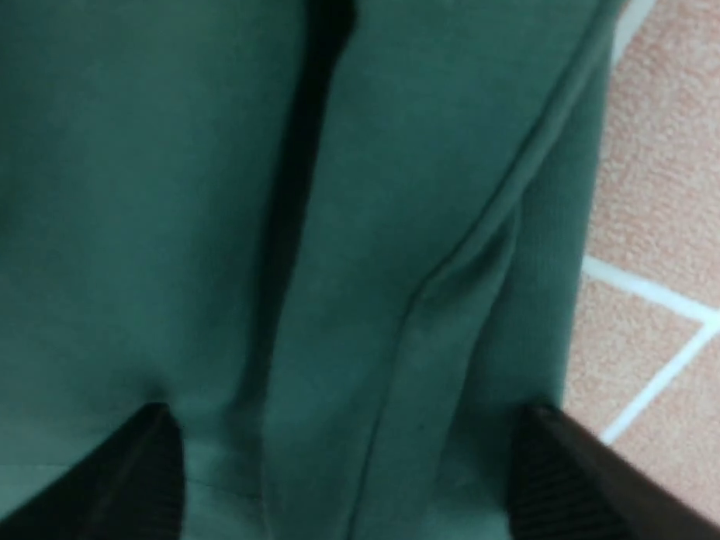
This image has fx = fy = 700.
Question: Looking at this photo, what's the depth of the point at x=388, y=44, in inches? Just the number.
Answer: 3

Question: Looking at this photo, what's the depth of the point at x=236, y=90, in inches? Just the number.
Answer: 4

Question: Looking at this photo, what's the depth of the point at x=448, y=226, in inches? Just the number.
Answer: 4

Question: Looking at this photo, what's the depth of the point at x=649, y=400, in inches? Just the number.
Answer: 5

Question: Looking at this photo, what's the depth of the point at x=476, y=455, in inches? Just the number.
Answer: 5

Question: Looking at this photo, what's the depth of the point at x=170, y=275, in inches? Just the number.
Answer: 4

